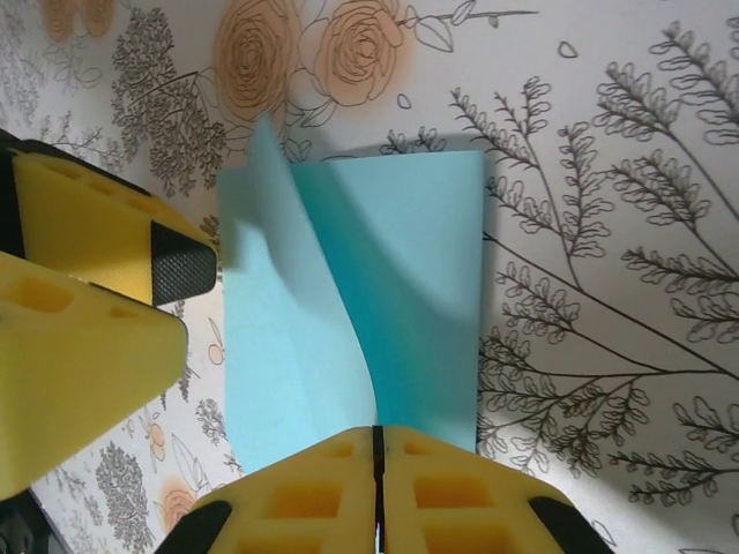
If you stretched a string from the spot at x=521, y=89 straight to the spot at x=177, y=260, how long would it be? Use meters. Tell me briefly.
Somewhere around 0.111 metres.
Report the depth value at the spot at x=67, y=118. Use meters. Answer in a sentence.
I'd say 0.220 metres.
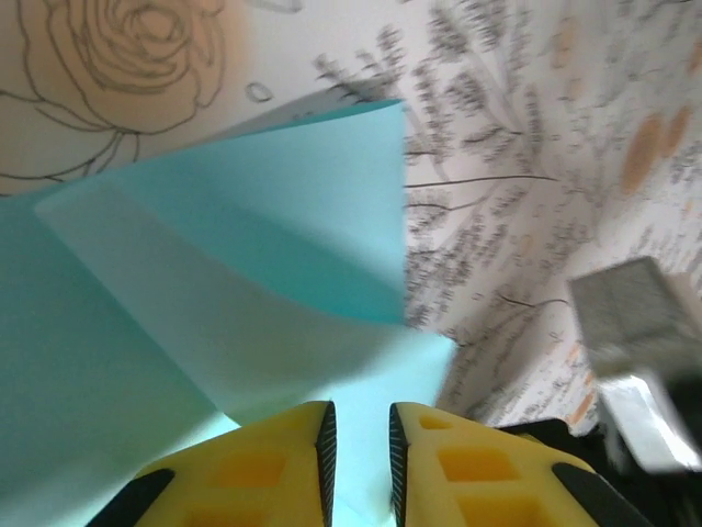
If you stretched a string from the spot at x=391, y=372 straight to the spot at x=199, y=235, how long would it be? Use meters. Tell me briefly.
Somewhere around 0.077 metres.
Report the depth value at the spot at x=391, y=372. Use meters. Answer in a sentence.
I'd say 0.130 metres.
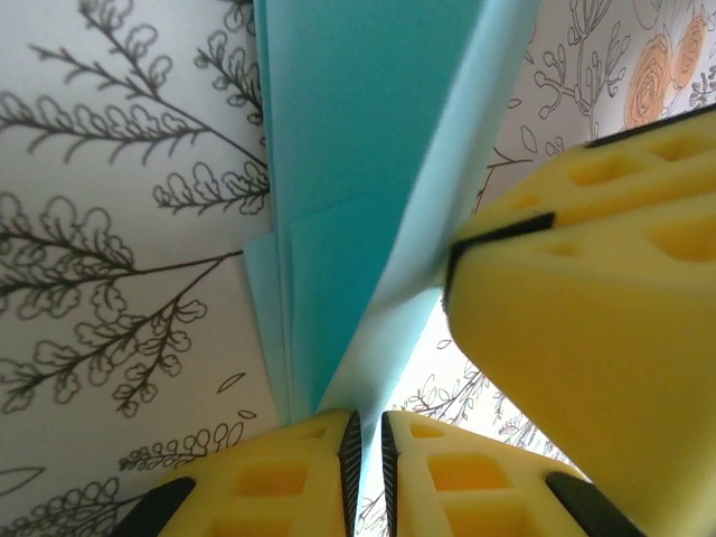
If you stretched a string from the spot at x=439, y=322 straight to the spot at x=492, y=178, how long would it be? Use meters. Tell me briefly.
Somewhere around 0.037 metres.
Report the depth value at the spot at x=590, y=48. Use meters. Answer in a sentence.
I'd say 0.118 metres.
